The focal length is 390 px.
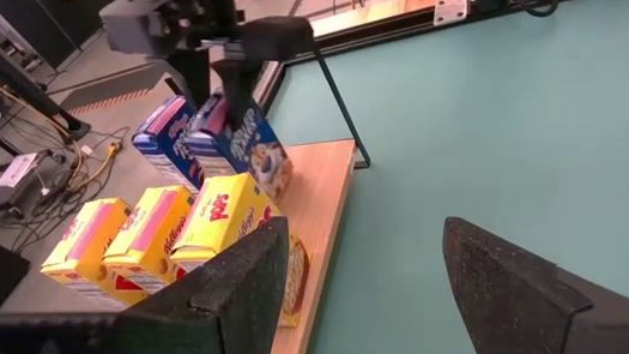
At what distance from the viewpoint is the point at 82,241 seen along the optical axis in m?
0.32

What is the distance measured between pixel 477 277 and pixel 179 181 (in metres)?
0.41

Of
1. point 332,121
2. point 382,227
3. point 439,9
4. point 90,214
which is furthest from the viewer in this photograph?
point 439,9

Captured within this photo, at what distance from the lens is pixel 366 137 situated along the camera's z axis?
1.700ft

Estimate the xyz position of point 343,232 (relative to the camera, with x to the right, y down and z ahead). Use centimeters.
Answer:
(3.2, 6.1, 43.3)

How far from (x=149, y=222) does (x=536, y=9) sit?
1.882 ft

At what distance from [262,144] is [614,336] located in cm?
37.9

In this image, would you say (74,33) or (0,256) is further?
(74,33)

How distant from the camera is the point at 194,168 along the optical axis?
0.44 meters

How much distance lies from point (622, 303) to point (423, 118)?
0.46 meters

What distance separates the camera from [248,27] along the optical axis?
300 mm

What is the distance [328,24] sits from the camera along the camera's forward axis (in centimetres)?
77.9

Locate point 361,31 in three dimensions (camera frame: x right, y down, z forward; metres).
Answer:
(0.086, -0.265, 0.697)

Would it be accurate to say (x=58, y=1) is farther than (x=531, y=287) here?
Yes

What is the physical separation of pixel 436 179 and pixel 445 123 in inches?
3.49

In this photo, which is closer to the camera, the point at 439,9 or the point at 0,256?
the point at 439,9

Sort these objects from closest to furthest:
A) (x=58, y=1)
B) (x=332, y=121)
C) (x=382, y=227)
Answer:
(x=382, y=227)
(x=332, y=121)
(x=58, y=1)

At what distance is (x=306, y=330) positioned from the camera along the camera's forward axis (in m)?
0.33

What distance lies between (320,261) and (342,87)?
34.0cm

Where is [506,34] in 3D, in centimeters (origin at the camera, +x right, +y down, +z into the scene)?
(27.2, -20.2, 52.9)

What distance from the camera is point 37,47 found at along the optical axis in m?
4.59

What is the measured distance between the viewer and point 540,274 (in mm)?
70

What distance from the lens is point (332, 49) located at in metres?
0.70
